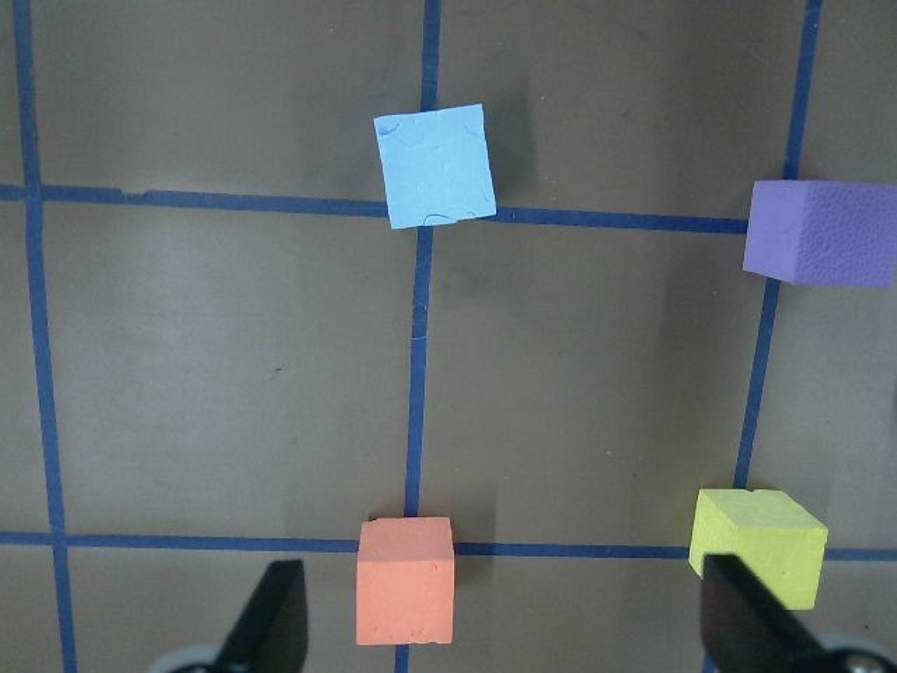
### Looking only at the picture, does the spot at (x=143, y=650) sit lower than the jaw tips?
yes

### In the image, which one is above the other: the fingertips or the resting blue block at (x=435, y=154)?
the resting blue block at (x=435, y=154)

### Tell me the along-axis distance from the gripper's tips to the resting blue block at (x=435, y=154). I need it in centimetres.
20.8 centimetres

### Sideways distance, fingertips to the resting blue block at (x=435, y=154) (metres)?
left 0.021 metres

